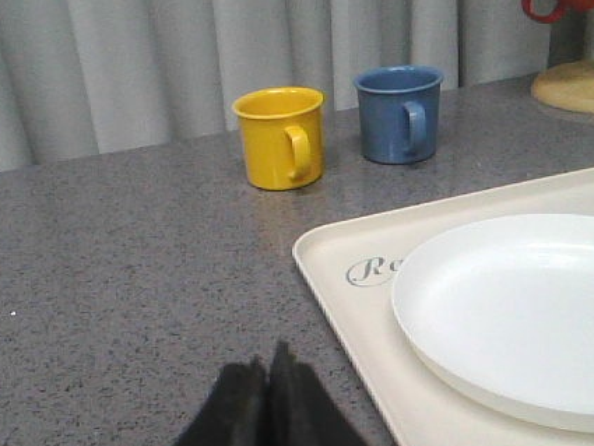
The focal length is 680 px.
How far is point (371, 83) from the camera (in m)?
0.628
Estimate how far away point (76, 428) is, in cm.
35.5
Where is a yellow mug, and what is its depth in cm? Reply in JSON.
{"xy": [280, 120], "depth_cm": 55.5}
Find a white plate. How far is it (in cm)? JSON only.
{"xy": [569, 322], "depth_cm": 38.2}
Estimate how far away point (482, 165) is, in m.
0.593
